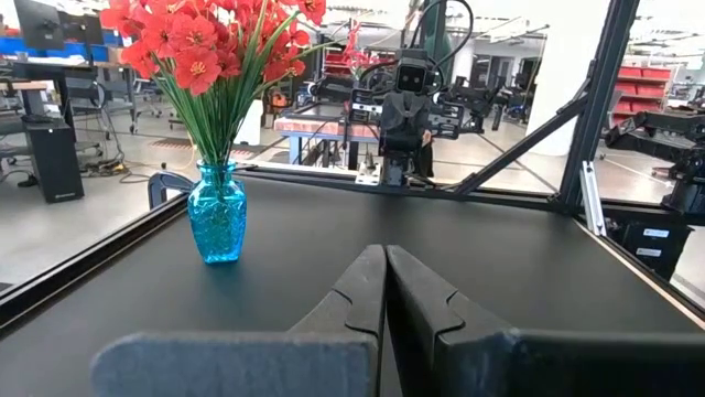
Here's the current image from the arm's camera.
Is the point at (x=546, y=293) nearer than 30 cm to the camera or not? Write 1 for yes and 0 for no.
0
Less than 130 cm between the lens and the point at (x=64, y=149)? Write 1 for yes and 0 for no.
0
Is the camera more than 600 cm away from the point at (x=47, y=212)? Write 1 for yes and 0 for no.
0
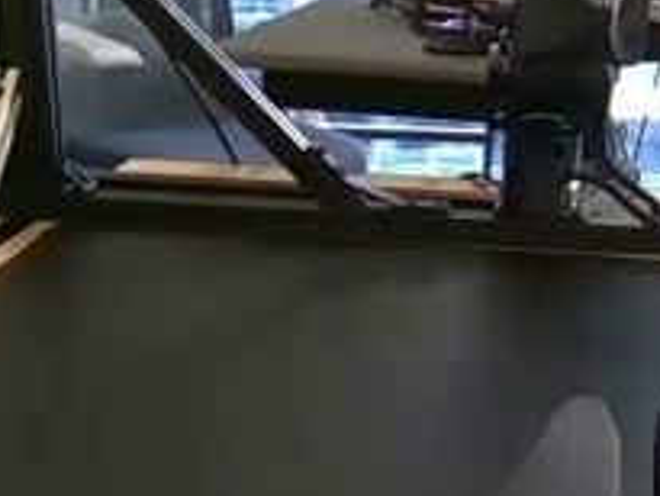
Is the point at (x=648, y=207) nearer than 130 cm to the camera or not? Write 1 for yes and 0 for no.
1
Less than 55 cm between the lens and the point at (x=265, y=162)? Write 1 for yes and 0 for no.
0
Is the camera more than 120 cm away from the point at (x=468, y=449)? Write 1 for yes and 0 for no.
0
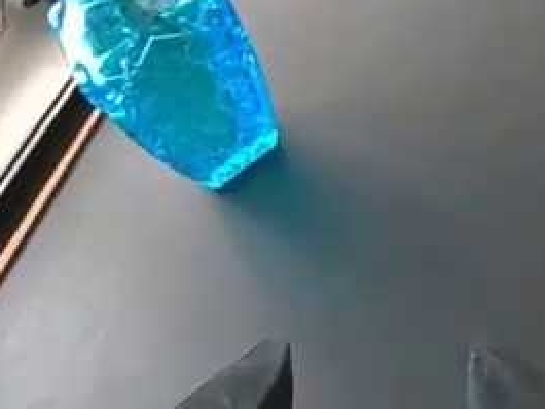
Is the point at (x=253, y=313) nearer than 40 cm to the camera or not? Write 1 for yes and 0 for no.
1
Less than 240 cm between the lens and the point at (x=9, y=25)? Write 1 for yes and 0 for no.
0
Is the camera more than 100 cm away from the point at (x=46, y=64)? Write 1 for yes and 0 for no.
1
